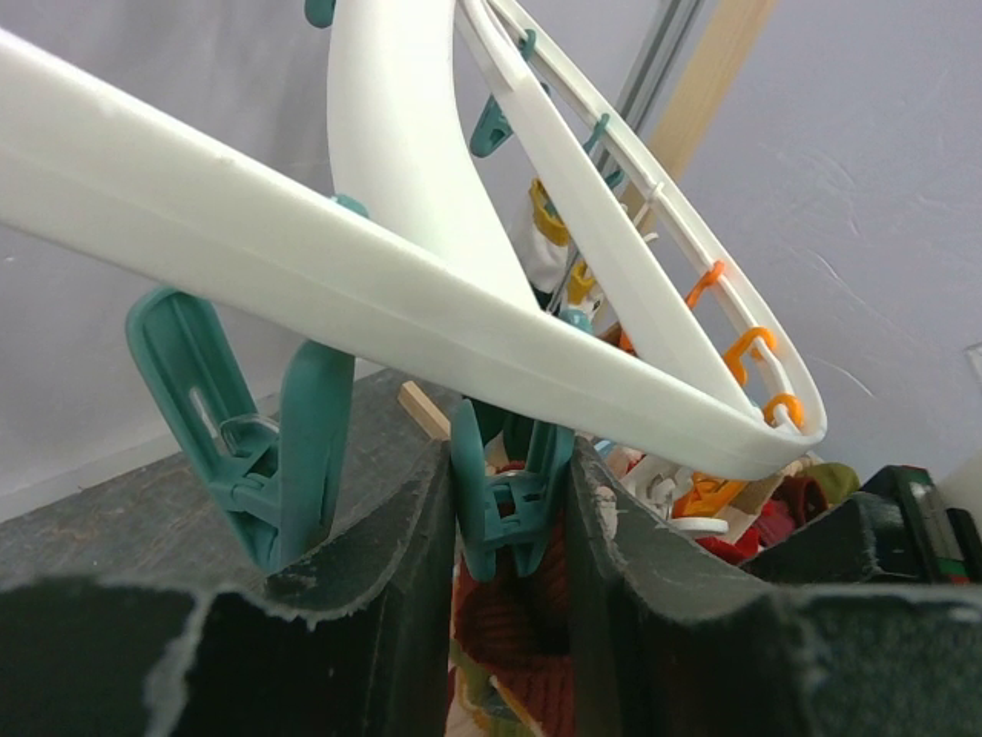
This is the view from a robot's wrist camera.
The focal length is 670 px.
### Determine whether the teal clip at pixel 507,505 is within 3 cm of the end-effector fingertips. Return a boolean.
True

